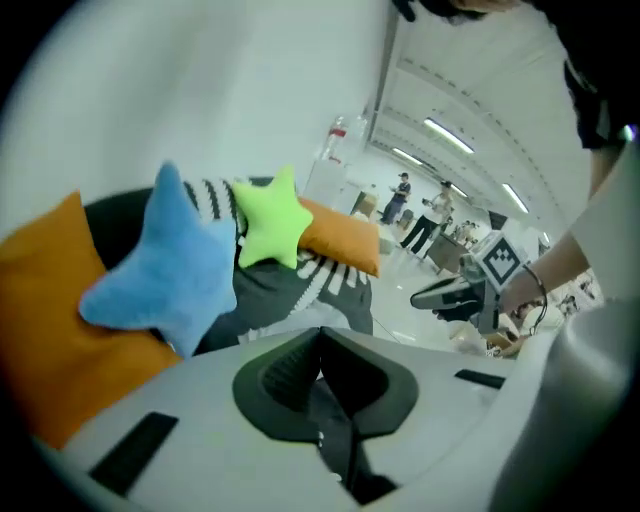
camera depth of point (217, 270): 11 inches
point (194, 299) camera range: 9 inches
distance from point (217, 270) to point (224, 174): 15 inches
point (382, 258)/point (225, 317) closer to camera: Point (225, 317)
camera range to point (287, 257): 22 inches
